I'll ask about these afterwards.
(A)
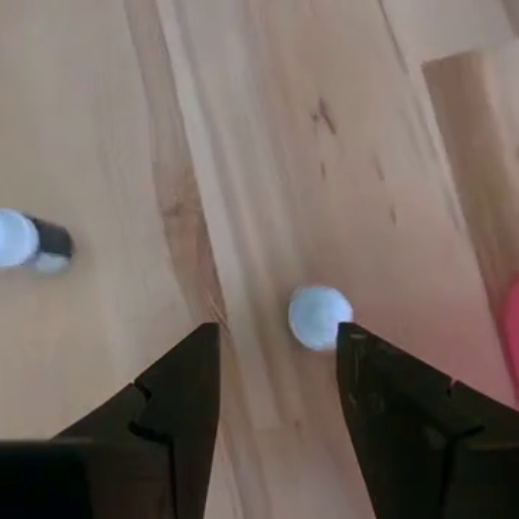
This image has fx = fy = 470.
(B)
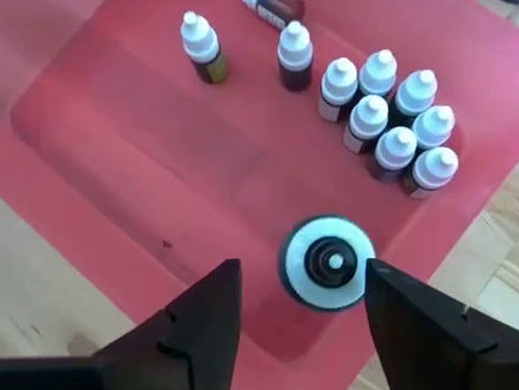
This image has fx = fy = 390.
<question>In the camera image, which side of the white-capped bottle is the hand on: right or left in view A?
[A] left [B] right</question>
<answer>B</answer>
